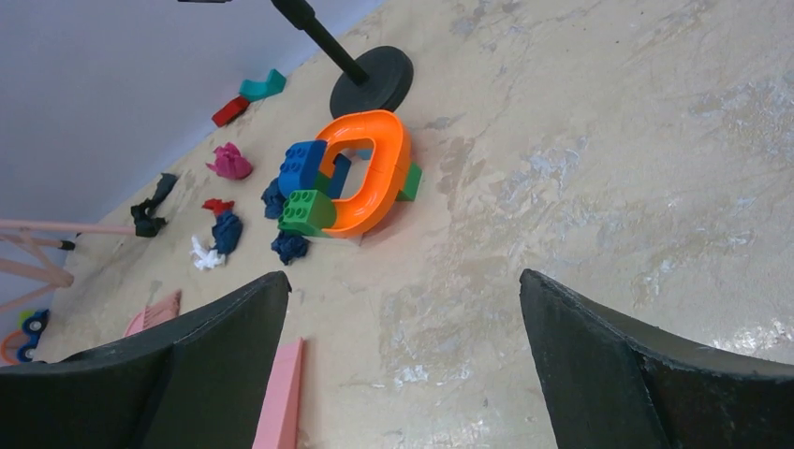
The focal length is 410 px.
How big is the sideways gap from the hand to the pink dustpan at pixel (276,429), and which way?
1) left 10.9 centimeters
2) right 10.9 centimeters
1)
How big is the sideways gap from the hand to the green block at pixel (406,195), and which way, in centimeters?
right 0.4 centimeters
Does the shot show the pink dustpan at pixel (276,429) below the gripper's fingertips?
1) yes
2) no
1)
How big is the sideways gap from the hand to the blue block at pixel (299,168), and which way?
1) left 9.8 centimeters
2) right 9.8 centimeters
1)
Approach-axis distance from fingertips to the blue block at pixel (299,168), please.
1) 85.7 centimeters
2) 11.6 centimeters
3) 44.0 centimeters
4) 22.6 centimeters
4)
